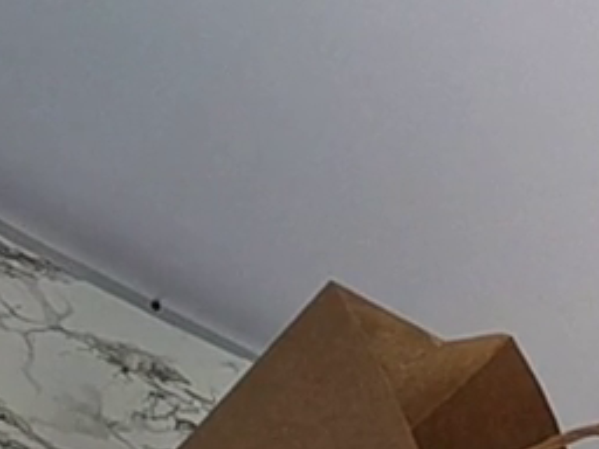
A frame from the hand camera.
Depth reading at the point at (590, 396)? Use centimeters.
The depth at the point at (590, 396) is 88.7cm.
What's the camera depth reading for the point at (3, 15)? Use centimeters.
The range from the camera to the point at (3, 15) is 60.0cm.
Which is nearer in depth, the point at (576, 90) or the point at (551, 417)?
Between the point at (576, 90) and the point at (551, 417), the one more in the foreground is the point at (551, 417).
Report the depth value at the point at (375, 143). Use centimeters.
From the lens, the point at (375, 143) is about 68.6cm away.
